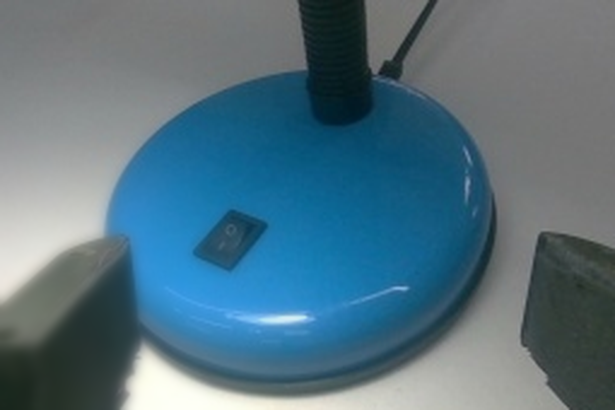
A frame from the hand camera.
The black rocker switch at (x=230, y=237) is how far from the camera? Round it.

About 17 centimetres.

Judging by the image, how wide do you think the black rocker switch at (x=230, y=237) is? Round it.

About 2 centimetres.

